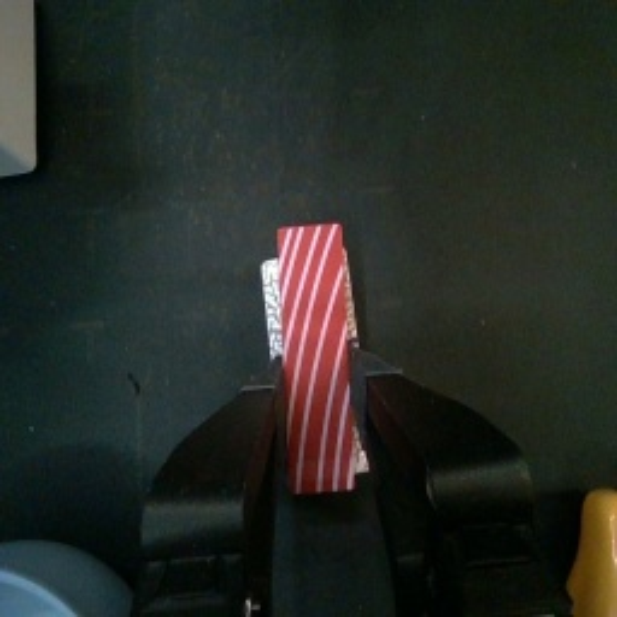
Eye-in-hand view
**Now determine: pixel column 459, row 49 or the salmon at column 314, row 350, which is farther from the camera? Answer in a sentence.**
My answer is pixel column 459, row 49.

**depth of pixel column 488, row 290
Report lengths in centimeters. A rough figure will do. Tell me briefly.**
About 17 cm.

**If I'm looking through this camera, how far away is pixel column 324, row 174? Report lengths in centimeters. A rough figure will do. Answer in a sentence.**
I'd estimate 17 cm.

